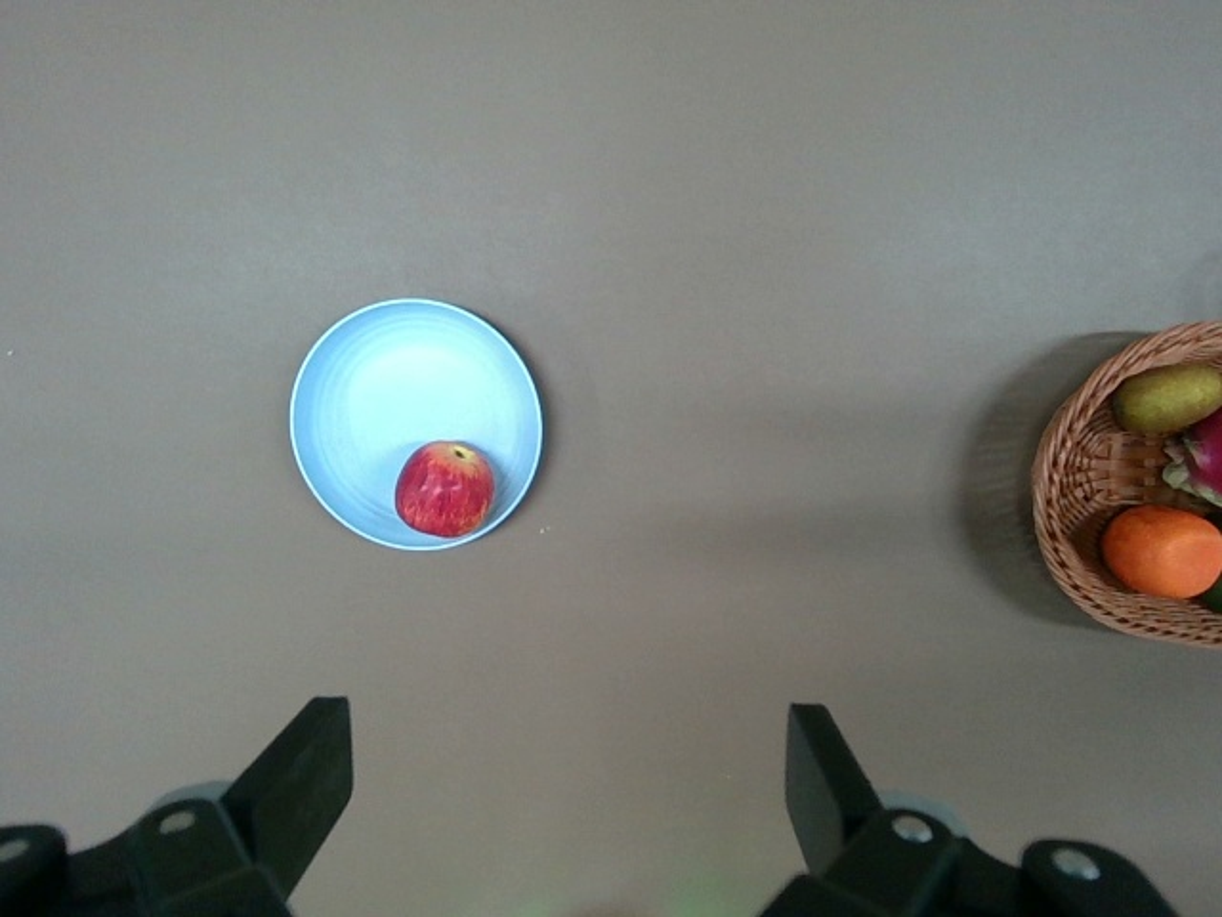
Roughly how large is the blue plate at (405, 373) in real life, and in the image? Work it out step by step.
Real size ≈ 19.6 cm
Edge pixels: (291, 425), (541, 425)
Size in the image = 541 − 291 = 250 px
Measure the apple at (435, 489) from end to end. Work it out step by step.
Real size ≈ 7.2 cm
Edge pixels: (396, 489), (493, 489)
Size in the image = 493 − 396 = 97 px
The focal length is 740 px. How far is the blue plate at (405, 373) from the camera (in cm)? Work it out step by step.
Distance from the camera = focal length × real size / size in the image = 740 × 19.6 / 250 = 58.0 cm
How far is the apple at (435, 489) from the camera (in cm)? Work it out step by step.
Distance from the camera = focal length × real size / size in the image = 740 × 7.2 / 97 = 54.9 cm
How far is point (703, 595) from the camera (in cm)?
62.8
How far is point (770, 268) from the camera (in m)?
0.58
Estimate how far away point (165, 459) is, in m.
0.61
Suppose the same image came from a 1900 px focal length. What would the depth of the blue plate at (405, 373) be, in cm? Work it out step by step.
Distance from the camera = focal length × real size / size in the image = 1900 × 19.6 / 250 = 149.0 cm
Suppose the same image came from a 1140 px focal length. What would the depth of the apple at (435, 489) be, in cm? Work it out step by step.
Distance from the camera = focal length × real size / size in the image = 1140 × 7.2 / 97 = 84.6 cm
